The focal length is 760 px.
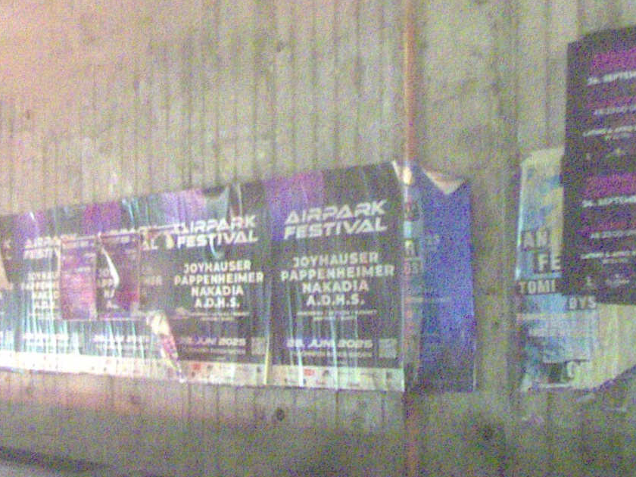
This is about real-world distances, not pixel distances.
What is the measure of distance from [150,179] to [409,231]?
4.37 feet

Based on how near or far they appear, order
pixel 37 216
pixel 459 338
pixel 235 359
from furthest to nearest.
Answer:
1. pixel 37 216
2. pixel 235 359
3. pixel 459 338

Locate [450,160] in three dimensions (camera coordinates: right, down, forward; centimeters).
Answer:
(46, -26, 285)

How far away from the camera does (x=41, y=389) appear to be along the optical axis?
12.6ft

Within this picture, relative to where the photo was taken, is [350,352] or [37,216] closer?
[350,352]

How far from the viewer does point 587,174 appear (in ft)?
8.34

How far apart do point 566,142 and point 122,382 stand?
7.15 ft

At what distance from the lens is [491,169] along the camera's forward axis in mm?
2776

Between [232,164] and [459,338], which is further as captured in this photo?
[232,164]

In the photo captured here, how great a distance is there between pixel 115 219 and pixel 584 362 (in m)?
2.20

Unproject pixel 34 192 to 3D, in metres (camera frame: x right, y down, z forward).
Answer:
(-1.54, -0.25, 3.97)

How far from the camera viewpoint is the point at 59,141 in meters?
3.90

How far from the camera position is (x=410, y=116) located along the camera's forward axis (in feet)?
9.55

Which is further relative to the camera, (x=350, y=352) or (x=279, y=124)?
(x=279, y=124)

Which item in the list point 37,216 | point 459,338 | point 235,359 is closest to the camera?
point 459,338

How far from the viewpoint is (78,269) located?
3.77 m

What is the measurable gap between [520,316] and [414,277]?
389 millimetres

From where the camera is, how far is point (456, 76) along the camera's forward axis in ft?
9.42

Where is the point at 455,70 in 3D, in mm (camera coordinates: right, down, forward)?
(478, -583, 2886)

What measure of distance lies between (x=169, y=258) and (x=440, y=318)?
1.29 metres

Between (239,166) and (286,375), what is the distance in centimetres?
89

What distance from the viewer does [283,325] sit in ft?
10.1

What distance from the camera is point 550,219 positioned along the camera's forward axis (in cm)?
262
